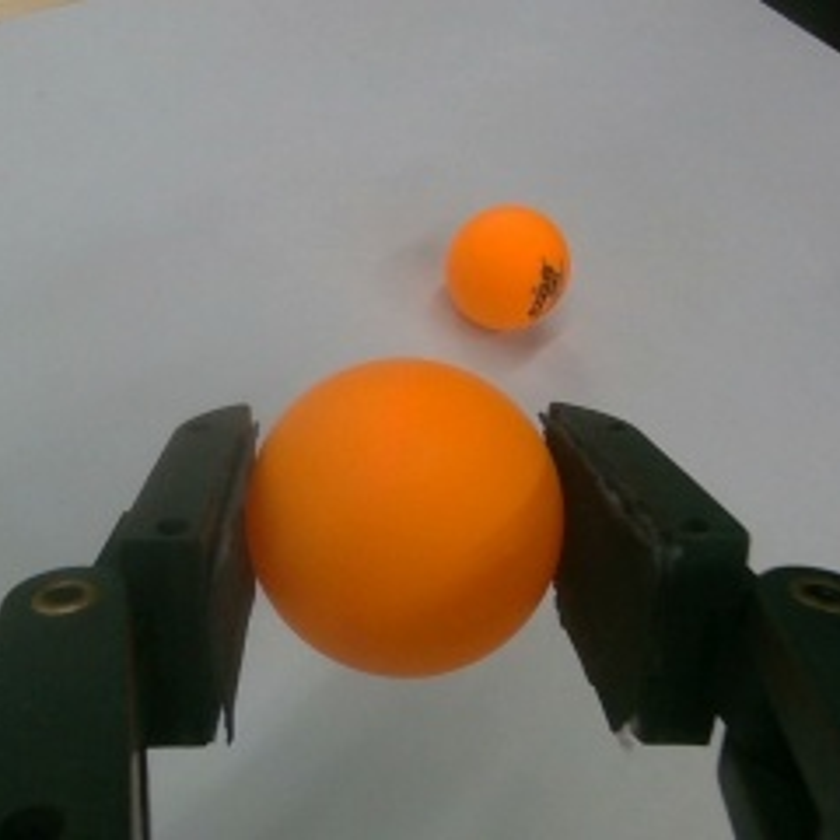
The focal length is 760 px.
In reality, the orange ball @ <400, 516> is 34 millimeters wide.
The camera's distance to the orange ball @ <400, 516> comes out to 71 millimeters.
